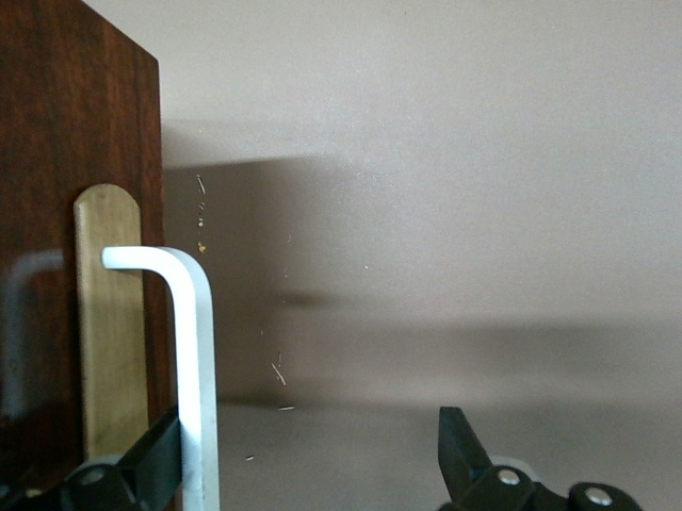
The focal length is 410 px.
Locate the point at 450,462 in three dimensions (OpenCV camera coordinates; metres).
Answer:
(0.034, 0.065, 0.131)

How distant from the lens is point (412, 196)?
10.20 inches

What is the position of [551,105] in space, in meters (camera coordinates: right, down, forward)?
(0.121, -0.090, 0.240)

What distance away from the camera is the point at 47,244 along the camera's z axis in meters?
0.131

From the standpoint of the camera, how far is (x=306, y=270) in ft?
0.906

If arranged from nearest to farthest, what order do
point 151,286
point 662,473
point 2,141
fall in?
point 2,141 → point 151,286 → point 662,473

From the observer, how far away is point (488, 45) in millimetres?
245

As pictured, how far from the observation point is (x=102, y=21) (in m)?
0.156

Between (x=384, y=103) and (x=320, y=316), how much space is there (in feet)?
0.470

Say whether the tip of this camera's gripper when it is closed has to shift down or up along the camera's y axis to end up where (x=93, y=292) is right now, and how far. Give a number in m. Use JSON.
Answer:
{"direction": "up", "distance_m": 0.051}

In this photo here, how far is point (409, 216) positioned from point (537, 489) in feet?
0.592

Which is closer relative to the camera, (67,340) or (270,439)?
(67,340)

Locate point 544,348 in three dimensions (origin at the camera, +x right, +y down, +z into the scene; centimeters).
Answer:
(12.0, 5.3, 24.8)

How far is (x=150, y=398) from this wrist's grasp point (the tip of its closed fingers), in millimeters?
68

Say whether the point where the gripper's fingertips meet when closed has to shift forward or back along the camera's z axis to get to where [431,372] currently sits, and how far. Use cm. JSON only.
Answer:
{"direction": "forward", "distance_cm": 9.8}

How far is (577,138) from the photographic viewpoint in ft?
0.780

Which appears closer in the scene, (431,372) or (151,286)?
(151,286)

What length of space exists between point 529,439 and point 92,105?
0.284m

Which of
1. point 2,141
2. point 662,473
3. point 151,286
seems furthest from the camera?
point 662,473

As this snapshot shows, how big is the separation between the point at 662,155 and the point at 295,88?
8.70 inches

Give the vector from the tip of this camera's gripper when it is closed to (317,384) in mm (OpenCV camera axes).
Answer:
(-8, 22, 115)

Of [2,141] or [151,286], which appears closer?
[2,141]

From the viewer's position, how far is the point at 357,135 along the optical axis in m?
0.264

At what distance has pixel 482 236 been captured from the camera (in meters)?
0.252

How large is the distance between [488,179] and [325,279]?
0.120 m

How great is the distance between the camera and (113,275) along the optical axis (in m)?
0.148

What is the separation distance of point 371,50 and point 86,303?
217 millimetres
